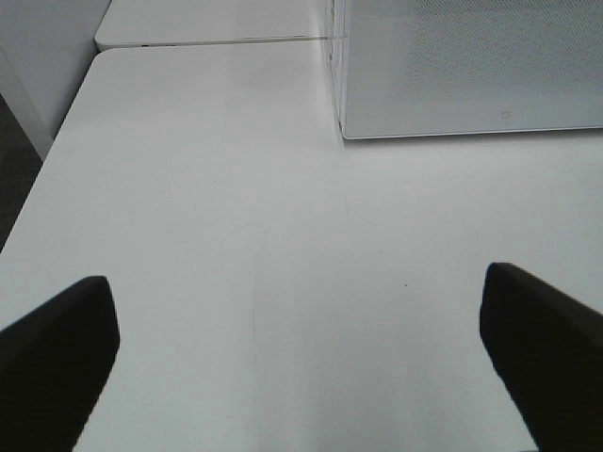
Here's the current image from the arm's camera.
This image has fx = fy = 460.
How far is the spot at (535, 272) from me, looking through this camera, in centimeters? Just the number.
43

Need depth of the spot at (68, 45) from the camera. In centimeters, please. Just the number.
63

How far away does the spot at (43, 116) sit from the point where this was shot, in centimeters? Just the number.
57

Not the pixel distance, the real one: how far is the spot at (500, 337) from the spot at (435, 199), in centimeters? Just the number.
39

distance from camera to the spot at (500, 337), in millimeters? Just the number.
114

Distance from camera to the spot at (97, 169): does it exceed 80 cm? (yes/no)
No

